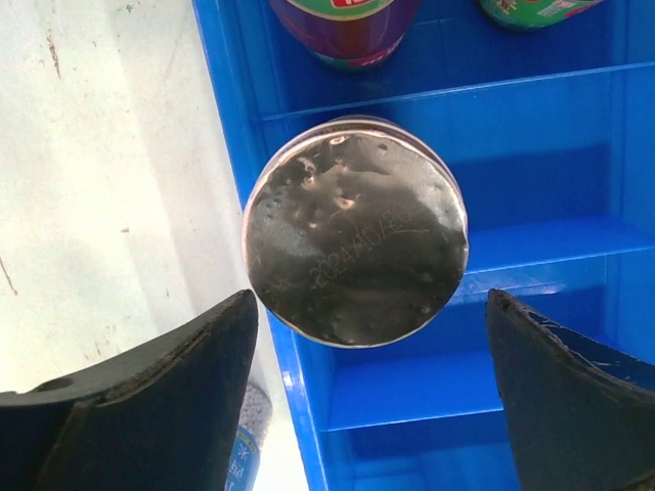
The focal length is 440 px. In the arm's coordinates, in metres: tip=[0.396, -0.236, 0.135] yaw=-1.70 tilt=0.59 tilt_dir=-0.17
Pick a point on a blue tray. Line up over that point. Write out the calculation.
Blue tray: pixel (576, 117)
Where the gripper would land: (371, 299)
Error right in the picture ≈ 0.117 m
Error up in the picture ≈ 0.060 m
Picture right, in the arm's axes = (cos(yaw), sin(yaw)) = (cos(-1.70), sin(-1.70)) = (-0.129, -0.992)
Picture up, in the arm's axes = (-sin(yaw), cos(yaw)) = (0.992, -0.129)
Move = error right × picture right + error up × picture up = 0.117 × (-0.129, -0.992) + 0.060 × (0.992, -0.129) = (0.044, -0.124) m
Goal = tip + move = (0.396, -0.236) + (0.044, -0.124) = (0.440, -0.360) m
Length of the move = √(0.044² + (-0.124)²) = 0.132 m
Lined up before the move (within 0.02 m)? 0.132 ≥ 0.02, so no
